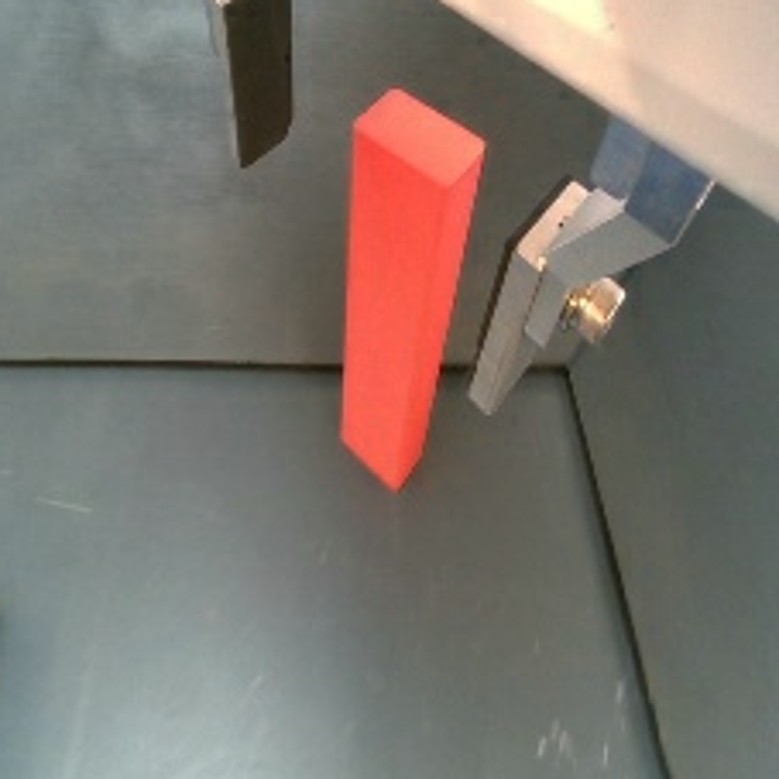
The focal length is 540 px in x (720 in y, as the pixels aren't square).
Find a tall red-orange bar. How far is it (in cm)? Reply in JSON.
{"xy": [413, 169], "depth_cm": 17.8}
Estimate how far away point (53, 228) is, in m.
0.307
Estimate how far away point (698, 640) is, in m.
0.226
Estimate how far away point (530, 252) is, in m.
0.105
